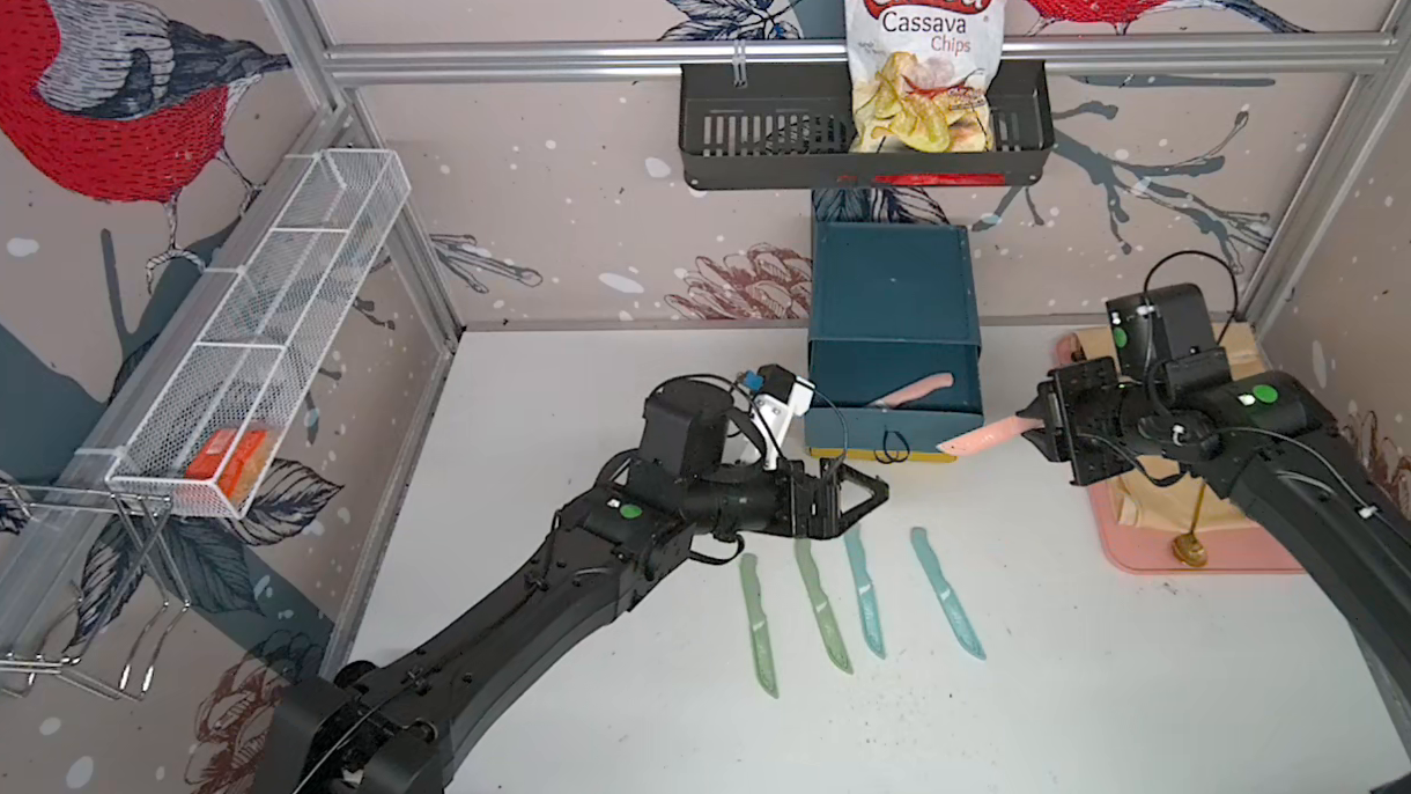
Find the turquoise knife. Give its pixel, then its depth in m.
(925, 550), 0.991 m
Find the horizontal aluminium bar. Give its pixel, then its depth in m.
(339, 48), 0.944 m
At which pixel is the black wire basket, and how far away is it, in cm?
(750, 124), 95.8 cm
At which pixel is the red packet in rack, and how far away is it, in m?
(228, 458), 0.649 m
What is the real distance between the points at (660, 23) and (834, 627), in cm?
69.9
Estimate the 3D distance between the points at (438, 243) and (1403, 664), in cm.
116.3
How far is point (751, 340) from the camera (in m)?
1.25
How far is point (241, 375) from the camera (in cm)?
75.9
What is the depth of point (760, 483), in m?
0.71
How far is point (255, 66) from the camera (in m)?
0.87
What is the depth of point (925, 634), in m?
0.93
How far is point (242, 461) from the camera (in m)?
0.68
